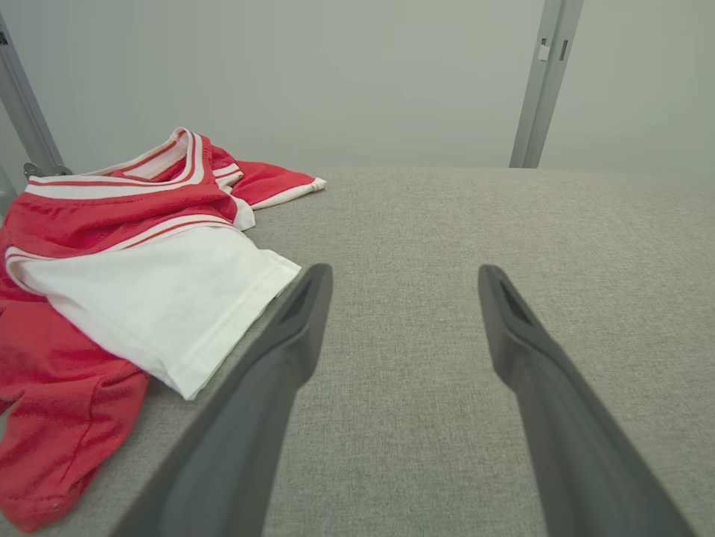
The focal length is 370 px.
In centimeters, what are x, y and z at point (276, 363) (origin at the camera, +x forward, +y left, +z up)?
(7.9, 1.7, -2.0)

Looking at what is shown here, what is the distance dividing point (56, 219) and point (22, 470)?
0.147 meters

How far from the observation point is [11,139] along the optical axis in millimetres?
667

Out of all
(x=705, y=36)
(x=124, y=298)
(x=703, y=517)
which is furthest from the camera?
(x=705, y=36)

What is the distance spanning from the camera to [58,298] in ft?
0.660

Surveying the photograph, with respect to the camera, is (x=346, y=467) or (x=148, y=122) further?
(x=148, y=122)

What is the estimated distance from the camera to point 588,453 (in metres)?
0.058

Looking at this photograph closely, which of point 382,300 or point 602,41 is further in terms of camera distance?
point 602,41

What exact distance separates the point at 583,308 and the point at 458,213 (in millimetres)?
140

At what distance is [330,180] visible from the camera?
0.403 meters

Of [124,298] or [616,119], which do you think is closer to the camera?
[124,298]

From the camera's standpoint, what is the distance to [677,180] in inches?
15.36

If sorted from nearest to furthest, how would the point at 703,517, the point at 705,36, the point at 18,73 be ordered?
the point at 703,517 → the point at 705,36 → the point at 18,73

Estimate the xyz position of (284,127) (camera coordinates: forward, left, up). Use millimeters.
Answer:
(675, 134, 259)

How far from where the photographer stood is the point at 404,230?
0.317m

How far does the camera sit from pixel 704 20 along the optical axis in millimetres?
474

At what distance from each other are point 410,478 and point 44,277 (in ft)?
0.701

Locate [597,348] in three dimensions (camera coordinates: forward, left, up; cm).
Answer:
(21.6, -15.0, -5.1)

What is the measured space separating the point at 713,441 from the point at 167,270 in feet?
1.047

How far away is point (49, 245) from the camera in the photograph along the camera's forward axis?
0.740 ft

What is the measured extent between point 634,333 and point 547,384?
0.210 meters

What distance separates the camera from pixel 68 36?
586 millimetres

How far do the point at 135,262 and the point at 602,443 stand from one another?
0.242 m
